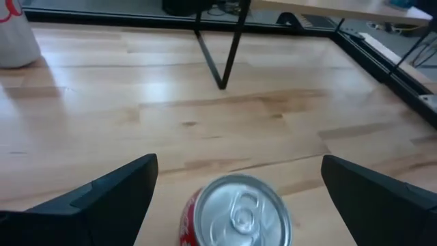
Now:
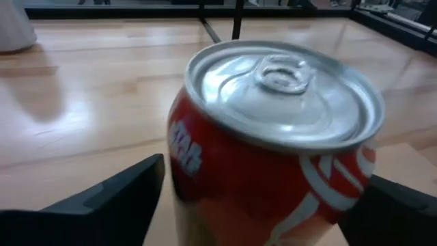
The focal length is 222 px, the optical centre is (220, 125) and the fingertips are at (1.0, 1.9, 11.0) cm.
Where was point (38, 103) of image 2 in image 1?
[47, 131]
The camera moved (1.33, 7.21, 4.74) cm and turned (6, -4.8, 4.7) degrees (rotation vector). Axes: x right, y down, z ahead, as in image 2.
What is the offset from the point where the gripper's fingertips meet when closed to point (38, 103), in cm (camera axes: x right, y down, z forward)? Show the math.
Match in image 1: (47, 131)
Lens distortion: small
Corrected for the turn = (47, 131) rotated by (-6, 4.8, -4.7) degrees = (75, 166)
Disparity in y = 166 - 103 = 63 px
Pixels from centre = 166 - 125 = 41 px
Depth = (focal length · move down - pixels from centre · move ahead) / disparity = (222 · 7.21 - 41 · 4.74) / 63 = (1600.62 - 194.34) / 63 = 1406.28 / 63 = 22.3 cm
Right of the camera ≈ -18.5 cm
Down from the camera ≈ -2.2 cm
Offset = (right, down, depth) - fingertips = (-18.5, -2.2, 22.3) - (1.0, 1.9, 11.0) = (-19.5, -4.1, 11.3) cm
Is that point where the fingertips would close? no
